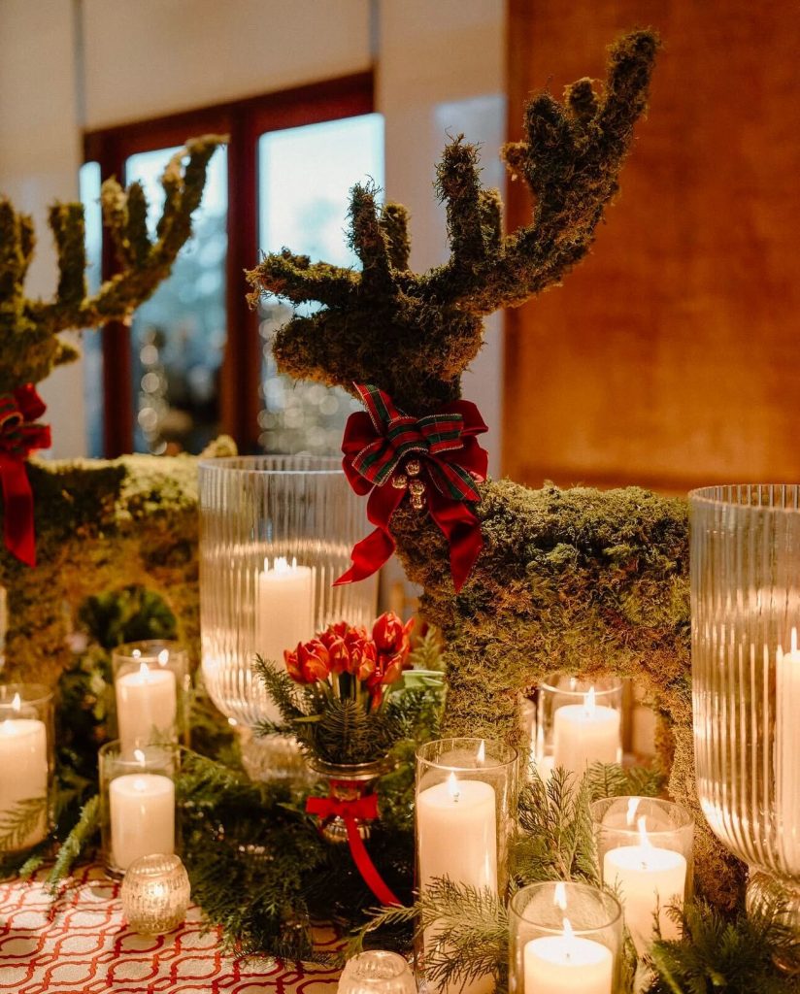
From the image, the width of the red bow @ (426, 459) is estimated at 0.14 m.
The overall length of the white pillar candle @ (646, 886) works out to 0.12 m.
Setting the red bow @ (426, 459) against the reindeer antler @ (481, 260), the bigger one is the reindeer antler.
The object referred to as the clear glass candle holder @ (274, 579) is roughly 0.38 m long.
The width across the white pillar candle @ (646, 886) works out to 0.08 m.
